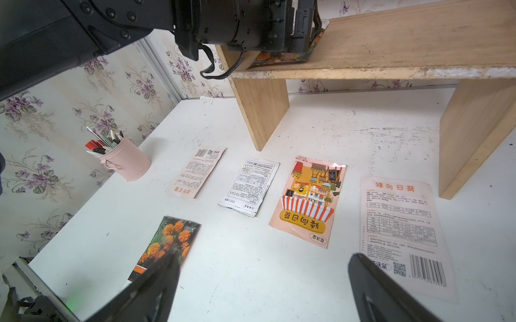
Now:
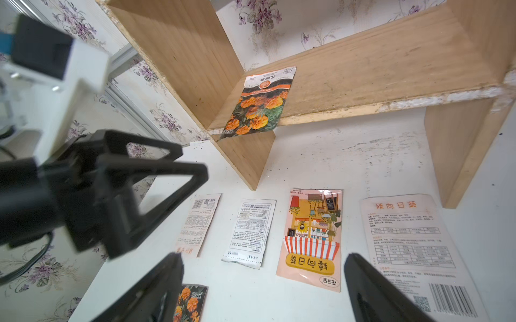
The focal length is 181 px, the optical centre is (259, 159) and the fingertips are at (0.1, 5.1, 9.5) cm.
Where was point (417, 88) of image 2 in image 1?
[458, 59]
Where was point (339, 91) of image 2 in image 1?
[377, 53]
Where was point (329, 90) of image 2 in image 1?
[366, 52]
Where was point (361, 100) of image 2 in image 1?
[398, 63]
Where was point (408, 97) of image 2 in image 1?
[448, 65]
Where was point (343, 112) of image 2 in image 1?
[377, 72]
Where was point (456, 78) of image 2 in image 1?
[500, 55]
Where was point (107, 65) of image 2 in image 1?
out of view
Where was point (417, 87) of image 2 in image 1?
[459, 58]
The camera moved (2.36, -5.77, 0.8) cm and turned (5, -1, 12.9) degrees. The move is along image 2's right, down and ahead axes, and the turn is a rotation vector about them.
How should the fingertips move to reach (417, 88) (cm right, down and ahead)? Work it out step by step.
Same point in image 1: (458, 59)
Lens distortion: small
Without the rotation = (458, 59) rotated by (-5, 1, -12.9) degrees = (429, 37)
Parallax in y = 37 - 88 = -51 px
Pixels from centre = 37 - 159 = -122 px
Depth = (focal length × move down - pixels from centre × move ahead) / parallax = (181 × (-5.77) - (-122) × 0.8) / (-51) = (-1044.37 - (-97.6)) / (-51) = -946.77 / (-51) = 18.6 cm
Right of the camera ≈ 16.2 cm
Down from the camera ≈ -6.9 cm
From the fingertips = (right, down, depth) - fingertips = (16.2, -6.9, 18.6) - (0.1, 5.1, 9.5) = (16.1, -12.0, 9.1) cm
Between the fingers? no
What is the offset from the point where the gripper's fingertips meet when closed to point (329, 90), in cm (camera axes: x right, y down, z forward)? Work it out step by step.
Same point in image 1: (366, 52)
Lens distortion: small
Without the rotation = (366, 52) rotated by (-5, 1, -12.9) degrees = (341, 51)
Parallax in y = 51 - 90 = -39 px
Pixels from centre = 51 - 159 = -108 px
Depth = (focal length × move down - pixels from centre × move ahead) / parallax = (181 × (-5.77) - (-108) × 0.8) / (-39) = (-1044.37 - (-86.4)) / (-39) = -957.97 / (-39) = 24.6 cm
Right of the camera ≈ 9.4 cm
Down from the camera ≈ -8.7 cm
From the fingertips = (right, down, depth) - fingertips = (9.4, -8.7, 24.6) - (0.1, 5.1, 9.5) = (9.3, -13.8, 15.1) cm
Between the fingers? no
